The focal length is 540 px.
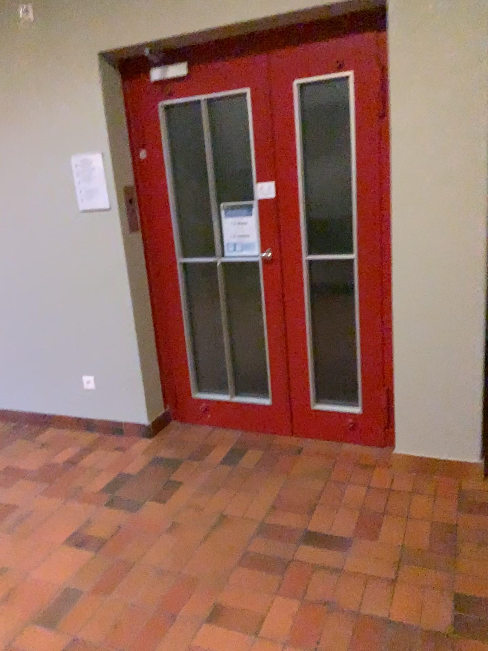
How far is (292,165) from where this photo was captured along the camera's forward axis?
9.18 feet

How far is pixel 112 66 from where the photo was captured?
294cm

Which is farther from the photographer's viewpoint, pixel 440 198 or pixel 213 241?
pixel 213 241

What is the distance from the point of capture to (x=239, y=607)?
1.95m

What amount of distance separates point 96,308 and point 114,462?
927mm

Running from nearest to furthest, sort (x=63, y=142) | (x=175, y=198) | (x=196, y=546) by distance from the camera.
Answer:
1. (x=196, y=546)
2. (x=63, y=142)
3. (x=175, y=198)

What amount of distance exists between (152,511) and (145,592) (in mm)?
535

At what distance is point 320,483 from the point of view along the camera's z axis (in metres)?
2.70

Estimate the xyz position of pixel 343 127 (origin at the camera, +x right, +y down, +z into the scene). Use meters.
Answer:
(0.49, -0.94, 2.66)

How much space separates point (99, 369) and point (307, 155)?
5.94 ft

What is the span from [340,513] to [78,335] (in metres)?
1.93

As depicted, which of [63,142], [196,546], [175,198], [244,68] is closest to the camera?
[196,546]

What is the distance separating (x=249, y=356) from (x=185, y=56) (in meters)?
1.70

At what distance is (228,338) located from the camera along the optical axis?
326cm

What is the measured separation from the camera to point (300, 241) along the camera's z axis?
9.50 feet

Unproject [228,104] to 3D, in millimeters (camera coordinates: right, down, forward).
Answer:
(-78, -1188, 2996)

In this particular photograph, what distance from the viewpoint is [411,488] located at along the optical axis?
2578mm

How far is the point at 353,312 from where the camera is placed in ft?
9.45

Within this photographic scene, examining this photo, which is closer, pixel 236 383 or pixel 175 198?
pixel 236 383

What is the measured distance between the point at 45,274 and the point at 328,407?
1915 mm

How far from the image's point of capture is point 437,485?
8.44 ft

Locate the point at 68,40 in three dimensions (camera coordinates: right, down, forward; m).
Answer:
(-0.93, -1.49, 2.89)

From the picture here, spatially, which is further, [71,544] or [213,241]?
[213,241]
